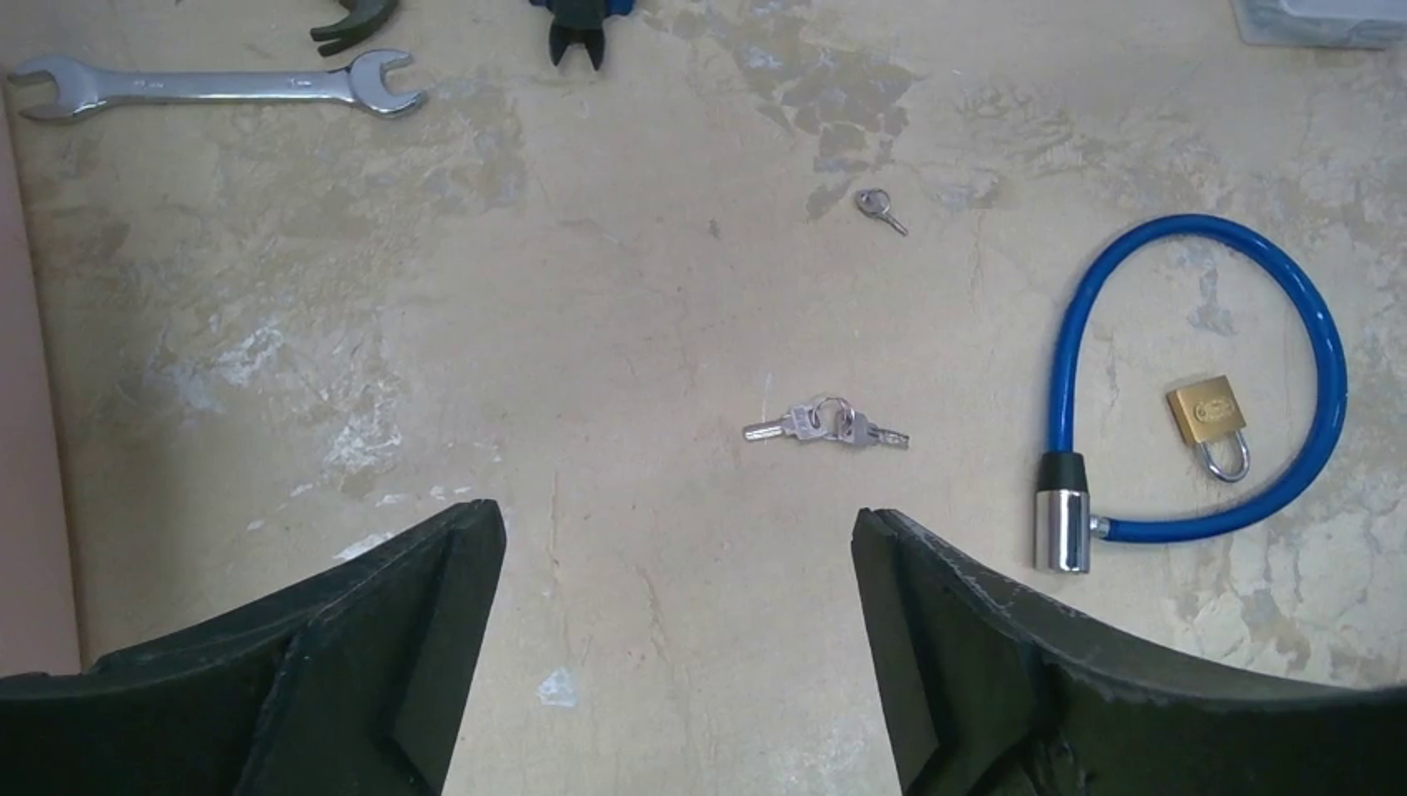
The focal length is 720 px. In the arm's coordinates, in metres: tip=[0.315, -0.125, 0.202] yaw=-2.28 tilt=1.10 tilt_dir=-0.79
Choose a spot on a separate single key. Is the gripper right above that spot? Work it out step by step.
Separate single key: at (881, 204)
Where the gripper would land: (628, 559)
Error right in the image ≈ 0.132 m
Error up in the image ≈ 0.191 m
Image right, in the arm's axes = (cos(yaw), sin(yaw)) = (cos(-2.28), sin(-2.28)) = (-0.651, -0.759)
Image up, in the arm's axes = (-sin(yaw), cos(yaw)) = (0.759, -0.651)
Move = error right * image right + error up * image up = 0.132 * (-0.651, -0.759) + 0.191 * (0.759, -0.651) = (0.059, -0.225) m
Target = tip + move = (0.315, -0.125) + (0.059, -0.225) = (0.374, -0.350) m
Length of the move = sqrt(0.059^2 + (-0.225)^2) = 0.233 m
Lined up (within 0.02 m)? 0.233 >= 0.02, so no
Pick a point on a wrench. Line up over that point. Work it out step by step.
Wrench: at (201, 85)
Where the gripper would land: (628, 559)
Error right in the image ≈ -0.210 m
Error up in the image ≈ 0.218 m
Image right, in the arm's axes = (cos(yaw), sin(yaw)) = (cos(-2.28), sin(-2.28)) = (-0.651, -0.759)
Image up, in the arm's axes = (-sin(yaw), cos(yaw)) = (0.759, -0.651)
Move = error right * image right + error up * image up = -0.210 * (-0.651, -0.759) + 0.218 * (0.759, -0.651) = (0.302, 0.017) m
Target = tip + move = (0.315, -0.125) + (0.302, 0.017) = (0.617, -0.108) m
Length of the move = sqrt(0.302^2 + 0.017^2) = 0.302 m
Lined up before the move (within 0.02 m)? 0.302 >= 0.02, so no
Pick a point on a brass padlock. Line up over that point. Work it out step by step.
Brass padlock: at (1205, 412)
Where the gripper would land: (628, 559)
Error right in the image ≈ 0.316 m
Error up in the image ≈ 0.082 m
Image right, in the arm's axes = (cos(yaw), sin(yaw)) = (cos(-2.28), sin(-2.28)) = (-0.651, -0.759)
Image up, in the arm's axes = (-sin(yaw), cos(yaw)) = (0.759, -0.651)
Move = error right * image right + error up * image up = 0.316 * (-0.651, -0.759) + 0.082 * (0.759, -0.651) = (-0.143, -0.293) m
Target = tip + move = (0.315, -0.125) + (-0.143, -0.293) = (0.172, -0.418) m
Length of the move = sqrt((-0.143)^2 + (-0.293)^2) = 0.326 m
Lined up before the move (within 0.02 m)? 0.326 >= 0.02, so no
